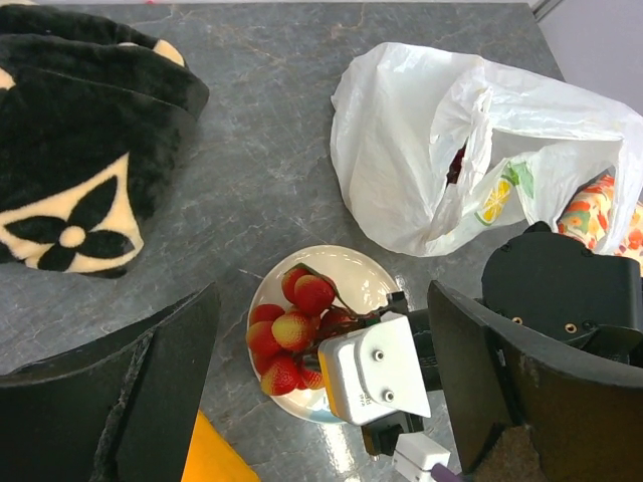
Estimate the distance between the camera and pixel (235, 422).
Looks like 0.42 metres.

Estimate depth: the citrus slice at (494, 201).
Estimated at 0.48 metres.

Which is farther from the spot the photo was taken from, the black bag at (80, 151) or pixel (566, 286)?
Farther: the black bag at (80, 151)

Has pixel (11, 285) got more than 0.9 metres of space between it and the camera? (yes/no)
No.

Pixel (291, 88) is how far from the camera?
Maybe 0.55 metres.

Kindly provide the distance between the black bag at (80, 151) and the citrus slice at (494, 201).
Straight line: 0.45 metres.

